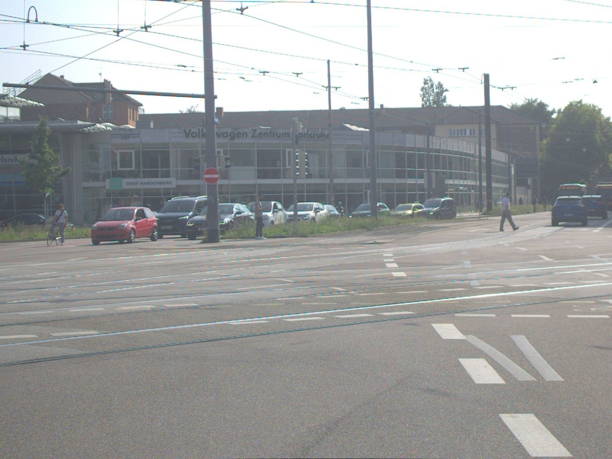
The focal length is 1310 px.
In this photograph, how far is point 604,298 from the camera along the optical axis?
18.6 metres

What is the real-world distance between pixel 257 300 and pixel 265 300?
13cm

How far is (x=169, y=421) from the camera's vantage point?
30.1 ft

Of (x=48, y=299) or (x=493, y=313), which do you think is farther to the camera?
(x=48, y=299)

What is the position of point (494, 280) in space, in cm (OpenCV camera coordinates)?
(326, 89, 2266)

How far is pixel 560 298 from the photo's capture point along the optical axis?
18769 mm

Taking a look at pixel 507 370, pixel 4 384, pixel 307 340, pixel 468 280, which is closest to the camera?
pixel 4 384

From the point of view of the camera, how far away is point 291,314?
16741mm

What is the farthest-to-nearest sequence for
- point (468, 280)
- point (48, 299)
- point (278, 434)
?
point (468, 280) → point (48, 299) → point (278, 434)

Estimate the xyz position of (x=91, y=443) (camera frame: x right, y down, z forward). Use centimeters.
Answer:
(-136, 135, 833)

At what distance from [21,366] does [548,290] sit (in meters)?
10.8

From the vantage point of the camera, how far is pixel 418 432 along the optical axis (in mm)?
8820

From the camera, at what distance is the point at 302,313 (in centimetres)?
1696

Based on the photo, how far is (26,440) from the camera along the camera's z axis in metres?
8.47

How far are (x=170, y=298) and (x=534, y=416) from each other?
37.5 feet

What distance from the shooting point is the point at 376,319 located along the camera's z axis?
51.8 ft

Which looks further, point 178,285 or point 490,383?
point 178,285

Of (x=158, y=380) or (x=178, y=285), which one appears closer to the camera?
(x=158, y=380)

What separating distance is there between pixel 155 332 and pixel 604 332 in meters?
5.06

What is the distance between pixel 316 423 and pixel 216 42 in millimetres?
39453

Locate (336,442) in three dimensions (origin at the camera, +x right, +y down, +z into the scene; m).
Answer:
(0.20, 1.38, 8.54)

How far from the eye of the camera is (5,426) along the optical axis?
29.5 ft

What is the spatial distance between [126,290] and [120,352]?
9.42 metres
